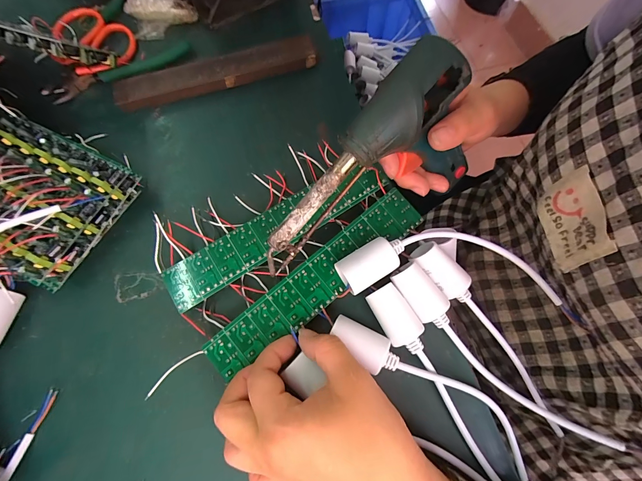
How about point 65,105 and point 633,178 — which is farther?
point 65,105

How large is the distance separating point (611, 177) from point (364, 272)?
0.518ft

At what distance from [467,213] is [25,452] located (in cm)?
46.6

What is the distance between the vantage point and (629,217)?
6.51 inches

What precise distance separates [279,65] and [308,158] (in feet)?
0.361

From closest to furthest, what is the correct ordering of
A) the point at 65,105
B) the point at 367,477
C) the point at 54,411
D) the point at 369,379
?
the point at 367,477 → the point at 369,379 → the point at 54,411 → the point at 65,105

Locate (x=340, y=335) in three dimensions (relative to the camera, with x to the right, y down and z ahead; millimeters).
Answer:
(14, 67, 215)

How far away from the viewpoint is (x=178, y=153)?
0.300 m

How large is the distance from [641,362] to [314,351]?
174 millimetres

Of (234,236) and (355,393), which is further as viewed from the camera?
(234,236)

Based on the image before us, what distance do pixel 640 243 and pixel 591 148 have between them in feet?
0.218

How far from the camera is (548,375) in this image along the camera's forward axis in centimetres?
23.2

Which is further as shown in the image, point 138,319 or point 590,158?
point 138,319

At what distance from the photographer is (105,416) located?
0.223 m

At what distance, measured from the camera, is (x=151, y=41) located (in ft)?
1.124

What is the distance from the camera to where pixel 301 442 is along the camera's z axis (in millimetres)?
158

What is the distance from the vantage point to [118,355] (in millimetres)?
239

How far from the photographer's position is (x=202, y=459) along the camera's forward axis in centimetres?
22.3

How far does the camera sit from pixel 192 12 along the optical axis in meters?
0.343

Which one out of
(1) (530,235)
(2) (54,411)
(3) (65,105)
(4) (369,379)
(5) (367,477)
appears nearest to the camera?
(5) (367,477)

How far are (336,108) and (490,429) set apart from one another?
11.92 inches

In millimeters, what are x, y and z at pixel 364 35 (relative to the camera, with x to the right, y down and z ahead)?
(108, -511, 758)

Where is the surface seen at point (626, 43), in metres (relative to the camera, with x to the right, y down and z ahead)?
(0.199, -0.128, 0.199)
